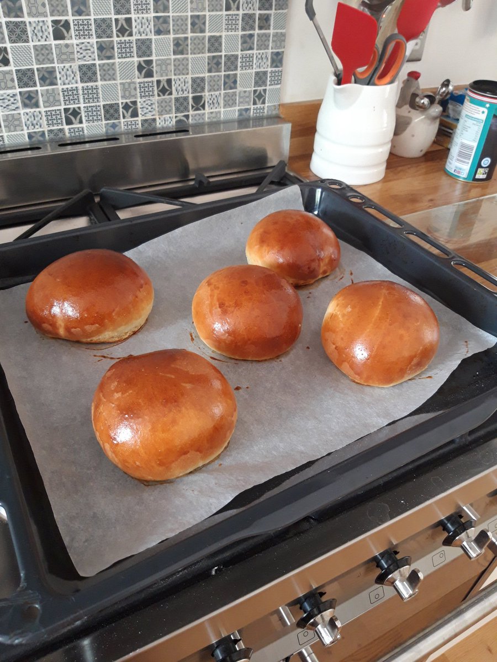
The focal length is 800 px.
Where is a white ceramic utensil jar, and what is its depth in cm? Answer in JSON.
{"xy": [354, 132], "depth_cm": 108.3}
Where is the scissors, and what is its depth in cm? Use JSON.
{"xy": [384, 62], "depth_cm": 103.0}
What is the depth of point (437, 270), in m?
0.922
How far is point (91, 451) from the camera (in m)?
0.758
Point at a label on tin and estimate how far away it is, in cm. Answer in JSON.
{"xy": [466, 139], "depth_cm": 115.7}
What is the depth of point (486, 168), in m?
1.174
